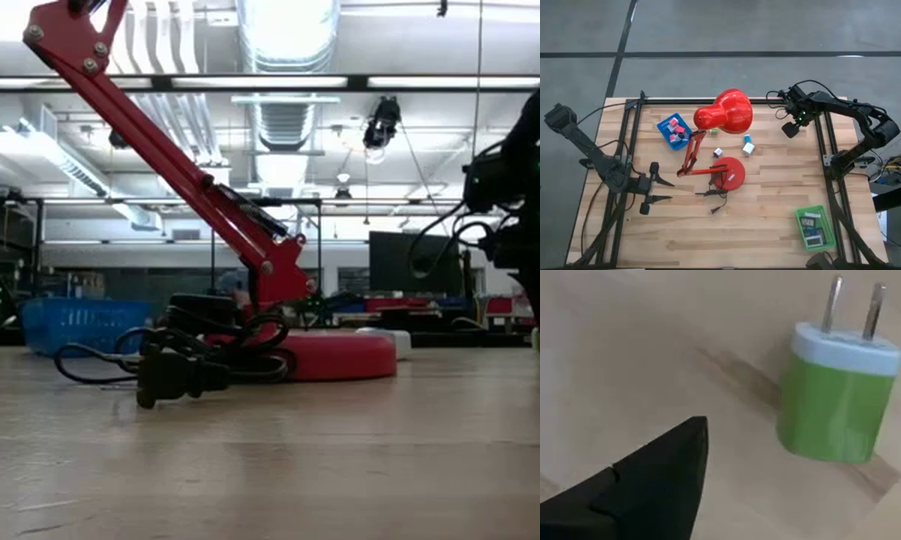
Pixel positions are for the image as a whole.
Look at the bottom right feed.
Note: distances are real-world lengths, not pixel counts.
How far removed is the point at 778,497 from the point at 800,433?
46 mm

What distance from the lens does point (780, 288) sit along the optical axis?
0.425 ft

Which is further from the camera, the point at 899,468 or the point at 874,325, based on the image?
the point at 899,468

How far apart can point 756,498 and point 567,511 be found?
101 millimetres

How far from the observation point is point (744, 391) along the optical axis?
0.14 m

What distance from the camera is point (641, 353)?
14.0 centimetres

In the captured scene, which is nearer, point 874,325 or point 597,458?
point 874,325

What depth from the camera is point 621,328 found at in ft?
0.45

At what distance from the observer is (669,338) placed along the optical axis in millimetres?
137

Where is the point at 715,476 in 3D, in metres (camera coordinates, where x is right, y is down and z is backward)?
(-0.001, 0.027, -0.154)

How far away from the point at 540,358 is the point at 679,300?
51mm

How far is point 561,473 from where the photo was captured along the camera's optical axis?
156 millimetres

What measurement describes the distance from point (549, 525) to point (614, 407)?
9.9 cm

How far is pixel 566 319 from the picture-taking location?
137mm

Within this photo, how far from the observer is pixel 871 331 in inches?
4.95

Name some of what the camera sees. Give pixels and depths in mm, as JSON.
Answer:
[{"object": "green charger block", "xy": [837, 402], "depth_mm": 115}]

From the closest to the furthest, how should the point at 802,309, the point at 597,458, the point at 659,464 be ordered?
the point at 659,464, the point at 802,309, the point at 597,458

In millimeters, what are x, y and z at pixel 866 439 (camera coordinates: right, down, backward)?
(46, 11, -120)
